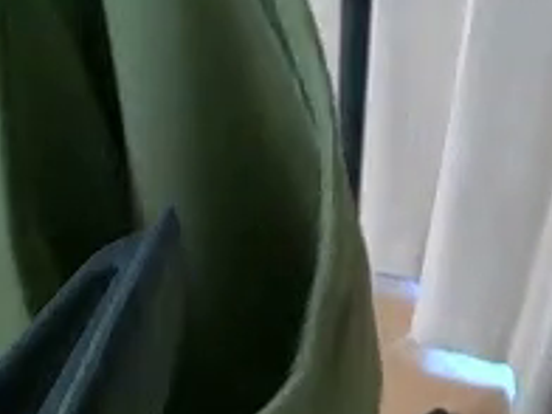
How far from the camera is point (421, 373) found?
49.12 inches

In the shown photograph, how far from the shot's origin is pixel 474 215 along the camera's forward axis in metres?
0.932

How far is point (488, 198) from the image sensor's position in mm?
903

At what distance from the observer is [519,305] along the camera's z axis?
39.59 inches

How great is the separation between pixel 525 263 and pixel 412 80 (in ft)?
0.755

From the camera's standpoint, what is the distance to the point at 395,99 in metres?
1.020

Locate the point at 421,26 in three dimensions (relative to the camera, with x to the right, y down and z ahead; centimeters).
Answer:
(15.0, -18.1, 93.9)

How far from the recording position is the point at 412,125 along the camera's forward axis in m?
1.039

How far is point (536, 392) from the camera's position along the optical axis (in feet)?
3.517

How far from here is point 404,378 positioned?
1.249 m

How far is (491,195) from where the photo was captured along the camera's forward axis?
2.945 ft

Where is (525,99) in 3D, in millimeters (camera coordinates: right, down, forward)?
(221, -95, 797)

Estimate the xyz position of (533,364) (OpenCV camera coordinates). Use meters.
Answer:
(0.304, 0.186, 1.043)
